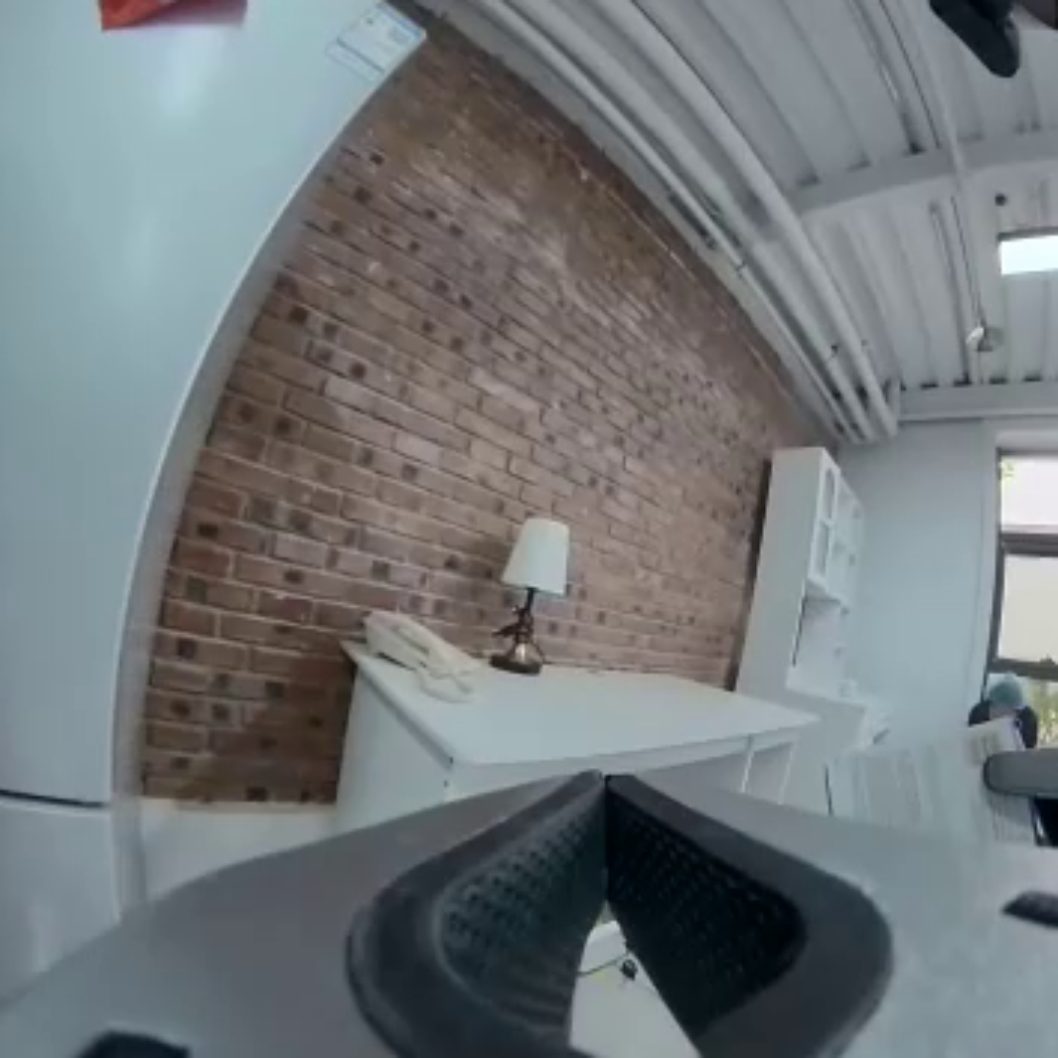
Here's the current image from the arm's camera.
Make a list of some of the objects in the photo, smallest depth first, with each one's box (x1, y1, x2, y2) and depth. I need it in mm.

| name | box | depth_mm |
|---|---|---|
| white table lamp | [492, 519, 569, 677] | 1056 |
| white tall cabinet | [736, 447, 888, 811] | 1577 |

